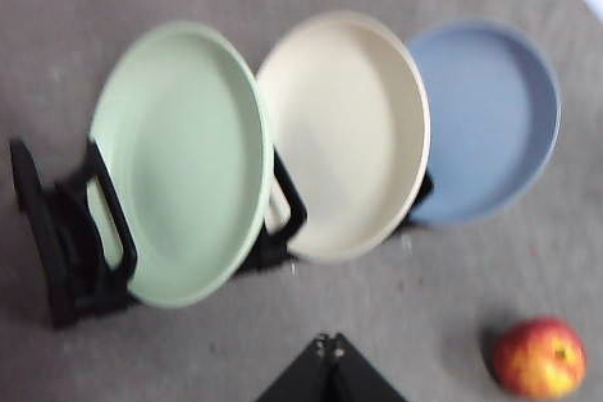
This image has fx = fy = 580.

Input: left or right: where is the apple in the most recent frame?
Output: right
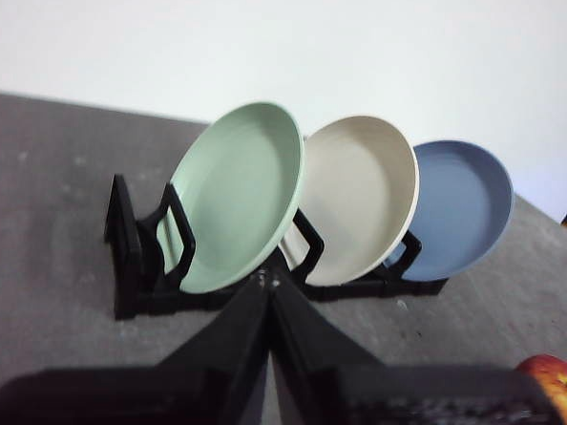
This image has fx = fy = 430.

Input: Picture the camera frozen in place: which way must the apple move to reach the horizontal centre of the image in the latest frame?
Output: left
